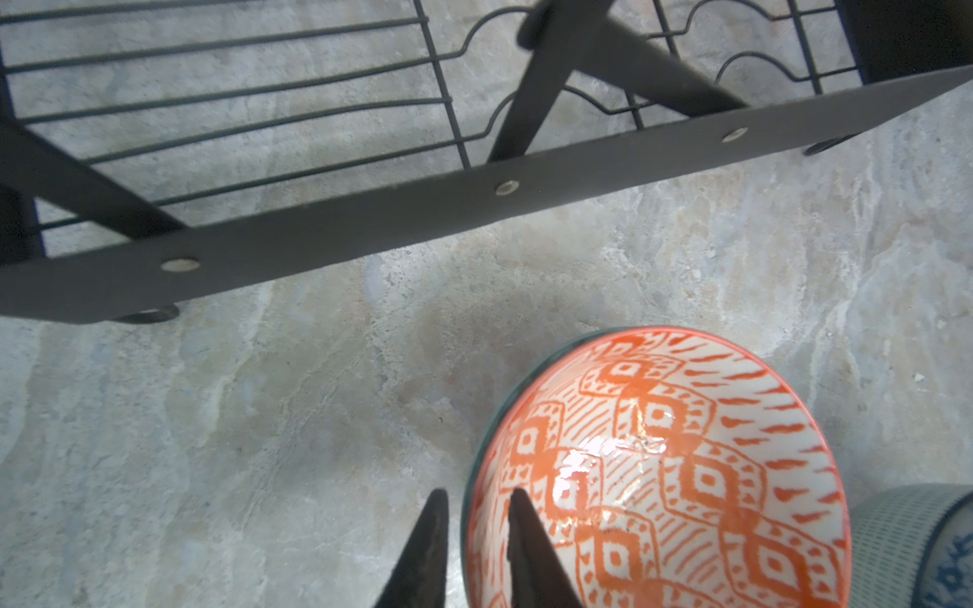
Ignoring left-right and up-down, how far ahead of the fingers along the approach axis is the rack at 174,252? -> about 1.8 centimetres
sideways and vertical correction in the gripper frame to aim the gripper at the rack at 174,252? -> 7.5 centimetres left, 6.2 centimetres up
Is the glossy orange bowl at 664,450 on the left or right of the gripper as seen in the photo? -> right
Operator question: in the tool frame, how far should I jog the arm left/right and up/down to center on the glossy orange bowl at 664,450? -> 7.8 centimetres right, 2.7 centimetres down
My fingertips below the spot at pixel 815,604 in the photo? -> no
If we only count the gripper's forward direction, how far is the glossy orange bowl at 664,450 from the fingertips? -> about 4.1 centimetres
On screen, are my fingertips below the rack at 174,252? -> yes
